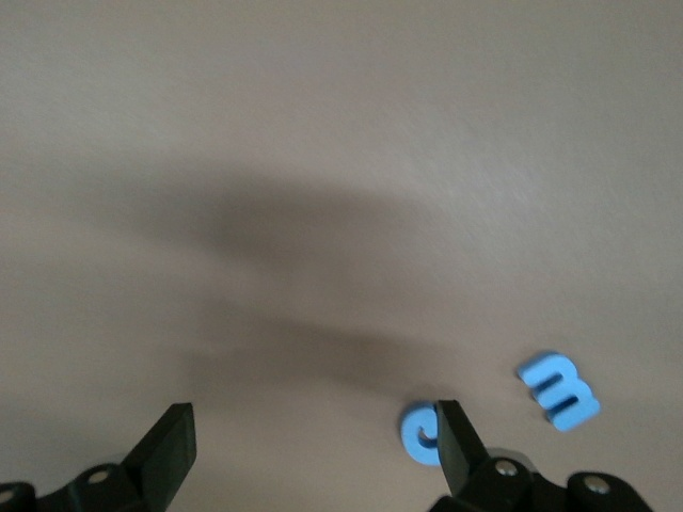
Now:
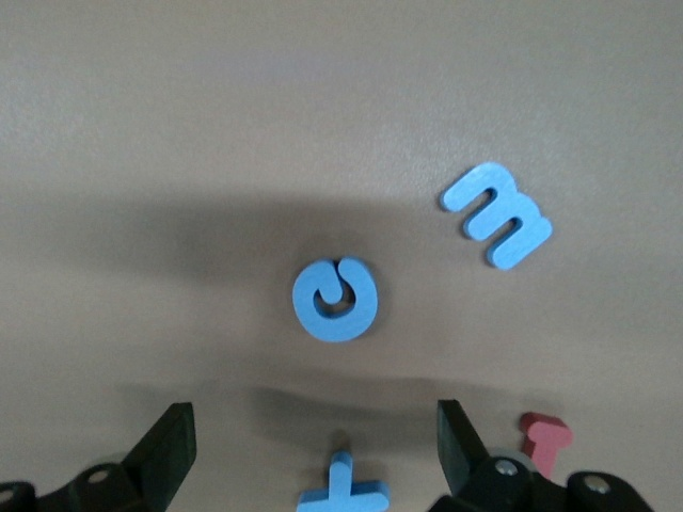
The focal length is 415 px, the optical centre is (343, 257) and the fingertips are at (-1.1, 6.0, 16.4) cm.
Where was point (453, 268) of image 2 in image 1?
[521, 421]
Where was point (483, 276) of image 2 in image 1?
[544, 431]
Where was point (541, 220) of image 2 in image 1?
[592, 400]
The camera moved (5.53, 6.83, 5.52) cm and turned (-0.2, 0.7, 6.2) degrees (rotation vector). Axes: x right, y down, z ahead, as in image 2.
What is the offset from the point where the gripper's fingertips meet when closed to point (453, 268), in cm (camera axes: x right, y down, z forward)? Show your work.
In image 1: (521, 421)
Lens distortion: small
Corrected for the turn = (521, 421) rotated by (0.2, -0.7, -6.2) degrees = (531, 399)
Parallax in y = 399 - 268 = 131 px
Pixels from centre = 399 - 257 = 142 px
Depth = (focal length * move down - pixels from centre * move ahead) / parallax = (415 * 6.83 - 142 * 5.52) / 131 = (2834.45 - 783.84) / 131 = 2050.61 / 131 = 15.7 cm
Right of the camera = (x - centre x) * depth / focal length = (453 - 343) * 15.7 / 415 = 4.2 cm
Down from the camera = (y - centre y) * depth / focal length = (268 - 257) * 15.7 / 415 = 0.4 cm
From the fingertips = (right, down, depth) - fingertips = (4.2, 0.4, 15.7) - (-1.1, 6.0, 16.4) = (5.3, -5.6, -0.7) cm
If I closed now, would that point be between the fingertips? no
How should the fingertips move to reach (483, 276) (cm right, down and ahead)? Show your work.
In image 1: (544, 431)
Lens distortion: small
Corrected for the turn = (544, 431) rotated by (0.2, -0.7, -6.2) degrees = (555, 406)
Parallax in y = 406 - 276 = 130 px
Pixels from centre = 406 - 257 = 149 px
Depth = (focal length * move down - pixels from centre * move ahead) / parallax = (415 * 6.83 - 149 * 5.52) / 130 = (2834.45 - 822.48) / 130 = 2011.97 / 130 = 15.5 cm
Right of the camera = (x - centre x) * depth / focal length = (483 - 343) * 15.5 / 415 = 5.2 cm
Down from the camera = (y - centre y) * depth / focal length = (276 - 257) * 15.5 / 415 = 0.7 cm
From the fingertips = (right, down, depth) - fingertips = (5.2, 0.7, 15.5) - (-1.1, 6.0, 16.4) = (6.3, -5.3, -0.9) cm
If I closed now, would that point be between the fingertips? no
